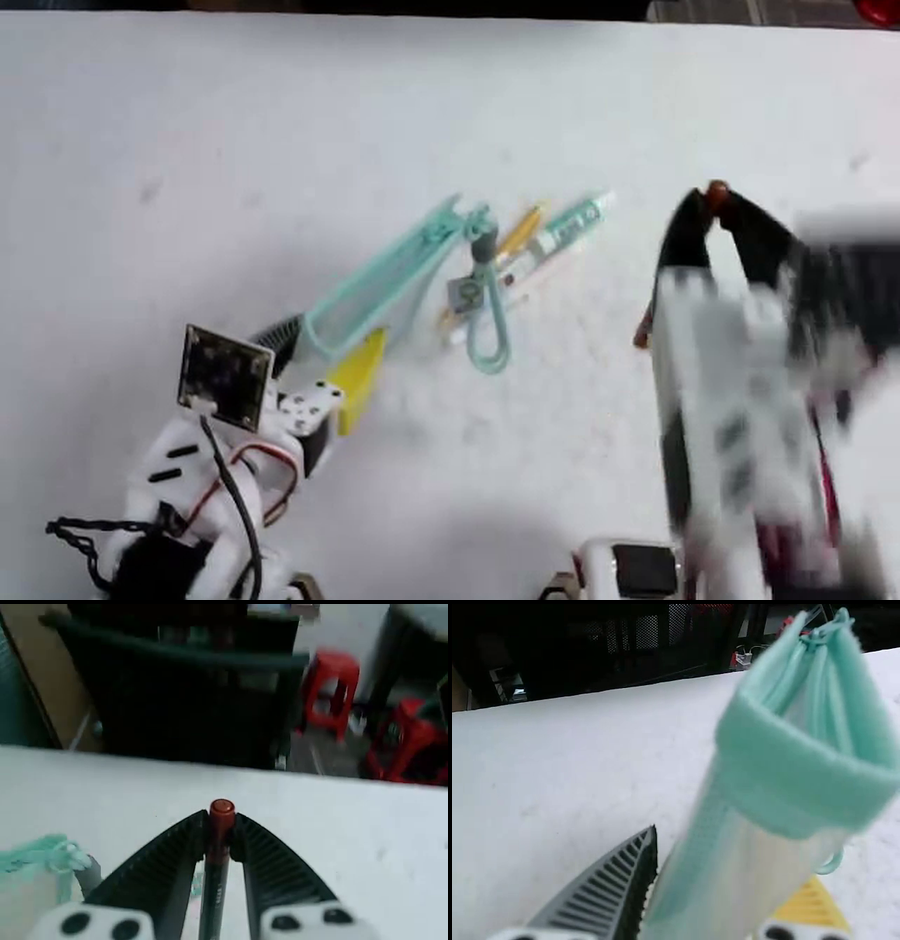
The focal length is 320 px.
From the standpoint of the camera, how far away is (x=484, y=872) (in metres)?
0.281

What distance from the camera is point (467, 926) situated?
247 mm

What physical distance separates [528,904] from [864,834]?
0.314 meters

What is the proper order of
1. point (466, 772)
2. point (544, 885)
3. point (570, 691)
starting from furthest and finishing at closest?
point (570, 691), point (466, 772), point (544, 885)

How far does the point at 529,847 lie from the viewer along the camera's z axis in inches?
11.72

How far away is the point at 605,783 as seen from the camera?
0.354 meters

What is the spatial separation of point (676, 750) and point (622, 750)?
0.215 feet

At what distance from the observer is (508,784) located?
35.9 cm

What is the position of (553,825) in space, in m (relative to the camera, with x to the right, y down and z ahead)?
(-0.122, 0.050, 0.315)

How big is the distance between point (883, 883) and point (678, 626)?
0.611m

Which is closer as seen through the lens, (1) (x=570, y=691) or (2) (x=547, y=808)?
(2) (x=547, y=808)

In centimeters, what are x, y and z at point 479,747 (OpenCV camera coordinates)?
(-25.4, -3.5, 40.8)

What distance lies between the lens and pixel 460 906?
0.260 m

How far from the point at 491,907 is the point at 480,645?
1.514 metres

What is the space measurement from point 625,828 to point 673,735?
0.153m

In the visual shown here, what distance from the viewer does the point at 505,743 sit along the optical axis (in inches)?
16.20

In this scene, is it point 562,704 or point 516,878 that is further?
point 562,704

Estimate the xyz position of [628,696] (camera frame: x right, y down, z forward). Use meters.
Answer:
(-0.073, -0.120, 0.483)

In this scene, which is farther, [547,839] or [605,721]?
[605,721]

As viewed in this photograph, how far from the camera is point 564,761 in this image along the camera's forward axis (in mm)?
383

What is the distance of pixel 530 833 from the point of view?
12.19 inches

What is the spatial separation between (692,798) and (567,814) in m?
0.130

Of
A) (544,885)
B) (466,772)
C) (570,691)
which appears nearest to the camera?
(544,885)
